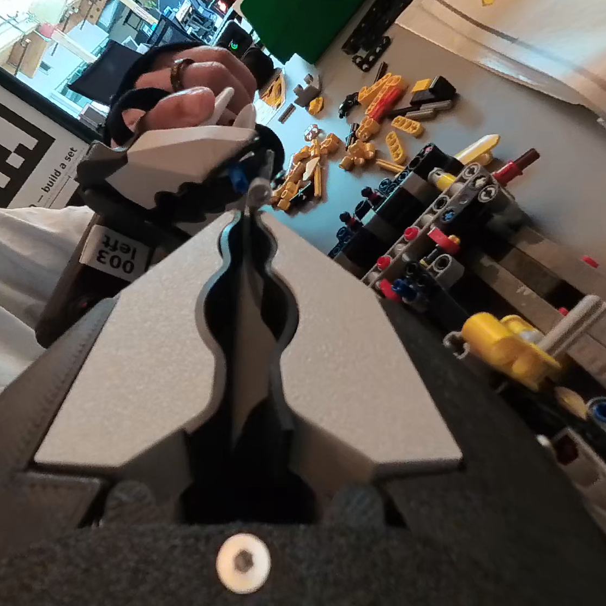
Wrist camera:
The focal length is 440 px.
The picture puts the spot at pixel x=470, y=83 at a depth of 0.25 meters.
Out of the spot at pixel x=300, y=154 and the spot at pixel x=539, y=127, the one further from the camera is the spot at pixel x=300, y=154.
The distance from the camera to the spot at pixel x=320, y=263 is 0.11 meters.
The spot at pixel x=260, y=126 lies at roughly 0.21 meters from the camera.
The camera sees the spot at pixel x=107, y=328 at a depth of 0.08 meters.
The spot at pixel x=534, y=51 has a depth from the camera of 0.20 meters.
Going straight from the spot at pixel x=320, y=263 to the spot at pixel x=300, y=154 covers 0.29 meters.
